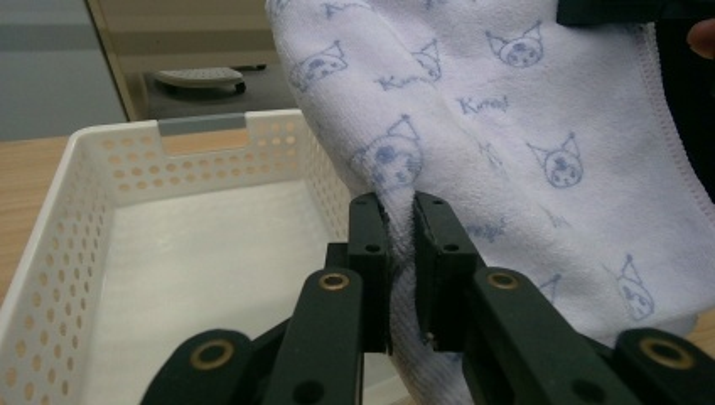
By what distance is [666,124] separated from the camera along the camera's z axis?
0.165 m

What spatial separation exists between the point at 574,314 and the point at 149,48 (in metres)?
1.460

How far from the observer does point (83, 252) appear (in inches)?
10.69

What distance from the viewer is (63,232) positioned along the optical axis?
0.816 feet

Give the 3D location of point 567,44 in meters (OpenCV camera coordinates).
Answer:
(0.097, -0.073, 0.168)

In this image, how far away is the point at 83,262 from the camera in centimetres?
26.8

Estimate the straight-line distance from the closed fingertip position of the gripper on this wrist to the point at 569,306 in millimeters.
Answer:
65

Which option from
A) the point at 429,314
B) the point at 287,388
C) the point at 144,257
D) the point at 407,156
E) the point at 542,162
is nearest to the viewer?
the point at 287,388

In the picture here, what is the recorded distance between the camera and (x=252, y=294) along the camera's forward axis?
0.298 m

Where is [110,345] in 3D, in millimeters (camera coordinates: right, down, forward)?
(-174, 100, 255)

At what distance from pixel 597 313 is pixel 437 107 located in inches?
3.34

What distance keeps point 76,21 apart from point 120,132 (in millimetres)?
1081

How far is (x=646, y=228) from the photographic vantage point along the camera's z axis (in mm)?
146

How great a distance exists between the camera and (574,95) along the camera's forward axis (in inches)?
6.51

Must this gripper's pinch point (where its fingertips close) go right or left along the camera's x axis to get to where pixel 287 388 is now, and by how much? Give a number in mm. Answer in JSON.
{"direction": "left", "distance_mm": 19}

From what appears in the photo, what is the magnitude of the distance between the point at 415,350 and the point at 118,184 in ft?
1.165

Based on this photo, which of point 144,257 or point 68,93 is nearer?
point 144,257

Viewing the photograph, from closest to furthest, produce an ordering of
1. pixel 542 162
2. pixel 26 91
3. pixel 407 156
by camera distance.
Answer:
pixel 407 156
pixel 542 162
pixel 26 91

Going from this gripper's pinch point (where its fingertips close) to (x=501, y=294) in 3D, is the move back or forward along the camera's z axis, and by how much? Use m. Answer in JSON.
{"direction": "back", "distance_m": 0.047}

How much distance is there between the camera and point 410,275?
0.094 metres

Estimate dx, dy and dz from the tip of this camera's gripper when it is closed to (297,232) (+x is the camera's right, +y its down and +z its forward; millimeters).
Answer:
(-68, 21, 243)

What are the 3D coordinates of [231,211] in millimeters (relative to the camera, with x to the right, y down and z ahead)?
(-127, 9, 369)

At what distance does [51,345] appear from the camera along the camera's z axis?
0.210 meters

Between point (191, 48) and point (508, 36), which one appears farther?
point (191, 48)

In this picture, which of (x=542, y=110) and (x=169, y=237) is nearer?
(x=542, y=110)

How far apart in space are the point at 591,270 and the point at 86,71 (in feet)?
4.799

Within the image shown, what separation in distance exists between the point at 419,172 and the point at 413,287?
0.110 ft
